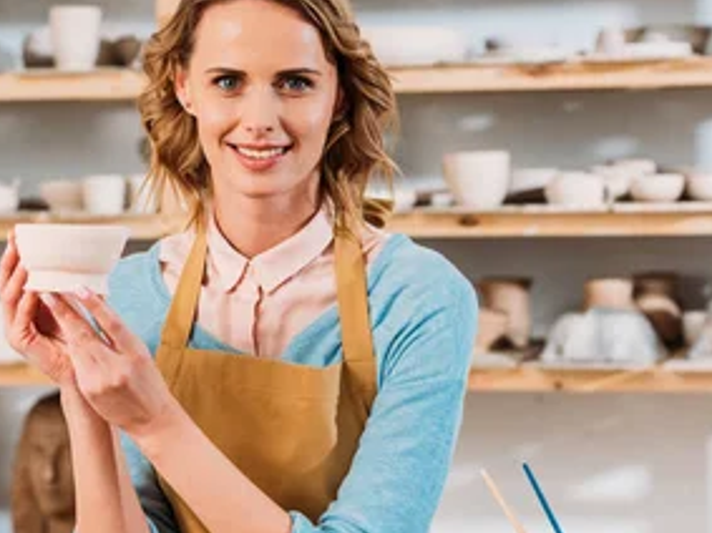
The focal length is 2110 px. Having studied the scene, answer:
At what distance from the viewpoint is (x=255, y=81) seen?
8.09ft

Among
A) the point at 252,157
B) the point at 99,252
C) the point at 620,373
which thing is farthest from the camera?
the point at 620,373

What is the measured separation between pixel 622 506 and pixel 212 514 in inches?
101

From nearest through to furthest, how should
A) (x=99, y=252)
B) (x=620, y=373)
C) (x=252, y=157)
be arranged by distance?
1. (x=99, y=252)
2. (x=252, y=157)
3. (x=620, y=373)

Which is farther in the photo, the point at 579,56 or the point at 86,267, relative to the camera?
the point at 579,56

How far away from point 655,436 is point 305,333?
2.29 meters

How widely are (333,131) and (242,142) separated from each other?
173mm

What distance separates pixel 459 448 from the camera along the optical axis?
188 inches

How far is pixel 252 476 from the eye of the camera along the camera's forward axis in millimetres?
2469

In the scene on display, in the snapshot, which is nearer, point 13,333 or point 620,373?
point 13,333

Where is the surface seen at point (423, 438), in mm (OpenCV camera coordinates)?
(77, 195, 2390)

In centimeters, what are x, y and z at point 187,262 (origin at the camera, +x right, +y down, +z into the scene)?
(-21, 0, 260)

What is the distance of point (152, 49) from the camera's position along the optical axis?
263 centimetres

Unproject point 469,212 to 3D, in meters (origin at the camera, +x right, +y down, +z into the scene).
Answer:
(0.23, -0.11, 4.28)

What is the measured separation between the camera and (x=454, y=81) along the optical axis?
4291mm

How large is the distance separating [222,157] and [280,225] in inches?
5.0

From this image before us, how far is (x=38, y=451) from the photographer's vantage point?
4.50 meters

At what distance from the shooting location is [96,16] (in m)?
4.44

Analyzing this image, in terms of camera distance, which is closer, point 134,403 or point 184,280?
point 134,403

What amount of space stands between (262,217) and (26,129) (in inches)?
94.9

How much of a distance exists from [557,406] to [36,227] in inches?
111

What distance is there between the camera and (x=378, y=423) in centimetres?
241

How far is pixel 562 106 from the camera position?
4.66m
